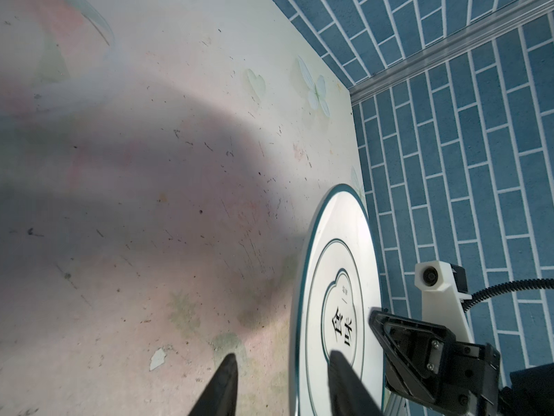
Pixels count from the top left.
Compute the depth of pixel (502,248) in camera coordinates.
Looks like 48.6 centimetres.
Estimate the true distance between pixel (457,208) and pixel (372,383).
Straight line: 51.4 centimetres.
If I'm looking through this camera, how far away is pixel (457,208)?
Roughly 53.9 centimetres.
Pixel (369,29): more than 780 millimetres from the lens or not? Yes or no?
no
